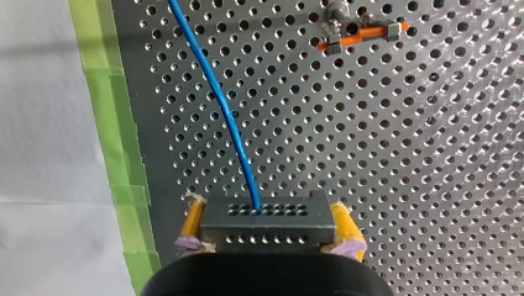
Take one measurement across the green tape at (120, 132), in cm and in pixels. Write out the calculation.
Physical size ≈ 4.0 cm
Edges: (101, 147), (137, 139)
Apparent size = √((137 − 101)² + (147 − 139)²) = 37 px
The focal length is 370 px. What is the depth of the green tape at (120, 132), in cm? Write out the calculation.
Depth = focal length × physical size / apparent size = 370 × 4.0 / 37 = 40.0 cm
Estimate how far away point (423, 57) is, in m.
0.32
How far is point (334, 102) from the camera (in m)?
0.34
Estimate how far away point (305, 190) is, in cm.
38.8
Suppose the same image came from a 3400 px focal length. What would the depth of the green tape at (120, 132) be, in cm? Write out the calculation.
Depth = focal length × physical size / apparent size = 3400 × 4.0 / 37 = 367.6 cm
